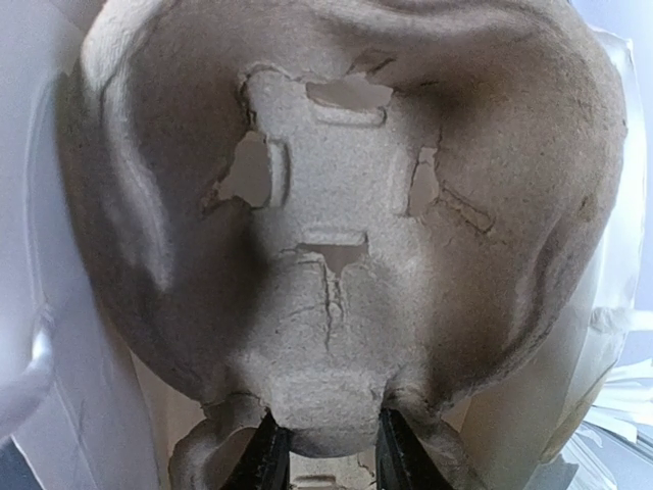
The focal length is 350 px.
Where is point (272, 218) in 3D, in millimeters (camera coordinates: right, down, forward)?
(-17, -7, 100)

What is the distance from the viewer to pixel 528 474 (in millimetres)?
79

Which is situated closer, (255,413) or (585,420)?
(255,413)

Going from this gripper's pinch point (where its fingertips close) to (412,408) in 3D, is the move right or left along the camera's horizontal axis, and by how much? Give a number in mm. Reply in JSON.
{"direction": "right", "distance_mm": 21}

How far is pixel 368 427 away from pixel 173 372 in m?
0.05

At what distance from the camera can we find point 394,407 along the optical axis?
0.285 feet

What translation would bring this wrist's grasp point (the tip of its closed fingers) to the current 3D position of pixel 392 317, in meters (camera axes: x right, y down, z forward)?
(0.015, -0.034, 0.001)

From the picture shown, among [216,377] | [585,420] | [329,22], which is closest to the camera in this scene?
[329,22]

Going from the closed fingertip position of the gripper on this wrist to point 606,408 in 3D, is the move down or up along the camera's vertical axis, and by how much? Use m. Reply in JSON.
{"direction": "down", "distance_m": 0.098}

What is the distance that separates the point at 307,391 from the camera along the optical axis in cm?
7.7

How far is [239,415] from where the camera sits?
8.7 cm

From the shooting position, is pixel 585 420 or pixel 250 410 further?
pixel 585 420

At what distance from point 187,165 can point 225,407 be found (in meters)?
0.06

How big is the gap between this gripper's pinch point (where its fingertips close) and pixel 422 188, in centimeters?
7.6

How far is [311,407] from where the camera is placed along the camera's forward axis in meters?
0.08

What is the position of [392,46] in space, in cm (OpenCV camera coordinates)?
(1.3, -4.1, 6.4)

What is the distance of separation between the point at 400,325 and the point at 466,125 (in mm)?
57

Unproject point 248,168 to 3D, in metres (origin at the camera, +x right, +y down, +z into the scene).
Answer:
(-0.022, -0.019, 0.089)

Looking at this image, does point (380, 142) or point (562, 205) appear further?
point (380, 142)

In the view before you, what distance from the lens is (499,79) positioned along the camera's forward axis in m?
0.07

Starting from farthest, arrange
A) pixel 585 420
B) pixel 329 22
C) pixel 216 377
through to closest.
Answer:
pixel 585 420 → pixel 216 377 → pixel 329 22

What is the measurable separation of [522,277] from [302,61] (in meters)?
0.07

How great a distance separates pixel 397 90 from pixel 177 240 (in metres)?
0.07

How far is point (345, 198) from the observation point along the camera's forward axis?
0.329 feet

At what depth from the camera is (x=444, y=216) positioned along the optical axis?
98 millimetres

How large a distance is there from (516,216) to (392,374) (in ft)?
0.16

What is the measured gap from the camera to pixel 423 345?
89 mm
